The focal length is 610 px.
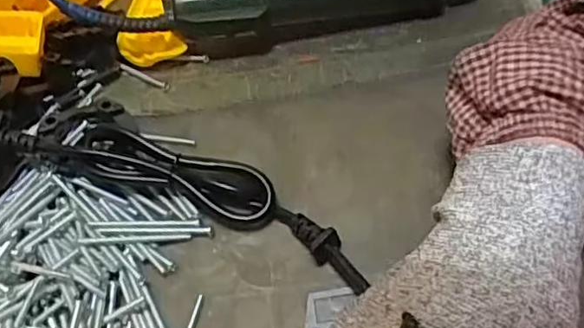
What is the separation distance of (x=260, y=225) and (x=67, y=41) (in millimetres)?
202

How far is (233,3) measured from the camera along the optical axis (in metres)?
0.400

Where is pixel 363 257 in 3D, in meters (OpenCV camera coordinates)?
(0.038, 0.049, 0.326)

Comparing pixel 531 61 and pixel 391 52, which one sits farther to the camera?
pixel 391 52

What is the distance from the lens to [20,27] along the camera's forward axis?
422 mm

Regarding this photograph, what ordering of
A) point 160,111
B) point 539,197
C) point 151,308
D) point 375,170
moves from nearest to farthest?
point 539,197 → point 151,308 → point 375,170 → point 160,111

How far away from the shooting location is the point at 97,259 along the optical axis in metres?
0.329

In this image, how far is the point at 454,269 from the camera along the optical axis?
0.220 metres

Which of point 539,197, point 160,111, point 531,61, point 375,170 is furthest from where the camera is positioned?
point 160,111

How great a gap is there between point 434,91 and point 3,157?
0.265 m

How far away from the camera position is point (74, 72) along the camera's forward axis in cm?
41.1

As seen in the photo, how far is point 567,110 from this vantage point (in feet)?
0.859

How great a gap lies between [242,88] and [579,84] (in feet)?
0.702

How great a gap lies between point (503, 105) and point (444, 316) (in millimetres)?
110

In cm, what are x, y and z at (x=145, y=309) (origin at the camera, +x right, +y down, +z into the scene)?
(-7.6, 7.5, 31.9)

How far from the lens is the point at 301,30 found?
1.389 feet

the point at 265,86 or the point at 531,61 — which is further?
the point at 265,86

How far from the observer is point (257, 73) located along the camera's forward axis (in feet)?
1.372

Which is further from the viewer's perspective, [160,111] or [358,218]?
[160,111]

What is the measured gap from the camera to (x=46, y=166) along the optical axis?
36.3 cm

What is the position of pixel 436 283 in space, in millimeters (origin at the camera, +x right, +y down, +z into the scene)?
(50, 41, 216)

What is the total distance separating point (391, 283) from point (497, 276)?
40mm

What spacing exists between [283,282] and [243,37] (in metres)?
0.172
